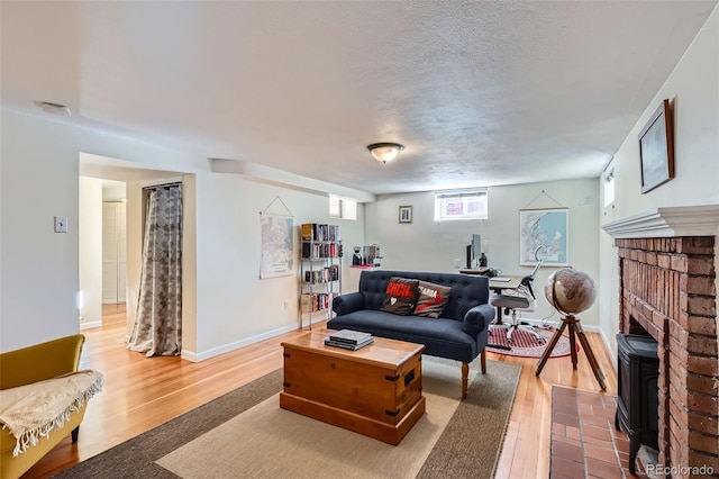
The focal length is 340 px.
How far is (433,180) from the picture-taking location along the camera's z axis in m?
5.04

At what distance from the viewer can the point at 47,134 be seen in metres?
2.58

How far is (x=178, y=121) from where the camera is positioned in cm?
261

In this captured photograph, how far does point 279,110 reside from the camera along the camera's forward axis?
2.39 m

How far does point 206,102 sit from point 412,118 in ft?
4.76

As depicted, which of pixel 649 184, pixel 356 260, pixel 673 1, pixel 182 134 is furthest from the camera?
pixel 356 260

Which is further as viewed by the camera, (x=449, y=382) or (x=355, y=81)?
(x=449, y=382)

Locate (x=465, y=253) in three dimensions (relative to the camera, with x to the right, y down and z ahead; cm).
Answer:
(184, 24, 583)

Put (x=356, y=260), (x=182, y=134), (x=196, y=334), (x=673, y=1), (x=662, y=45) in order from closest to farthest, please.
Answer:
(x=673, y=1) < (x=662, y=45) < (x=182, y=134) < (x=196, y=334) < (x=356, y=260)

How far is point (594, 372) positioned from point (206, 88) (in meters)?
3.80

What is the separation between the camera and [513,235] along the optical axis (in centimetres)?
541

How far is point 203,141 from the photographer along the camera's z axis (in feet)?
10.2

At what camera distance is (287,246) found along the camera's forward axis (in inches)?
194

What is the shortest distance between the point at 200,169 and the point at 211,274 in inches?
47.2

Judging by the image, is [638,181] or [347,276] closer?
[638,181]

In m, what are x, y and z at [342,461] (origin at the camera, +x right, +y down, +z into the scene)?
(-0.10, 1.32, 2.00)

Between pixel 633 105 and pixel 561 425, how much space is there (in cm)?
227

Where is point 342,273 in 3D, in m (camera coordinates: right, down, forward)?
(-0.32, 0.62, 6.11)

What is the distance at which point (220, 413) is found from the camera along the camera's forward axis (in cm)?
256

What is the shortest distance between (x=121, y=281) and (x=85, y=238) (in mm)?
1816

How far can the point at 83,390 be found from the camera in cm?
206

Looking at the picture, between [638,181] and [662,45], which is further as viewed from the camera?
[638,181]

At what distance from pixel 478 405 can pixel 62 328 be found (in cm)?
335
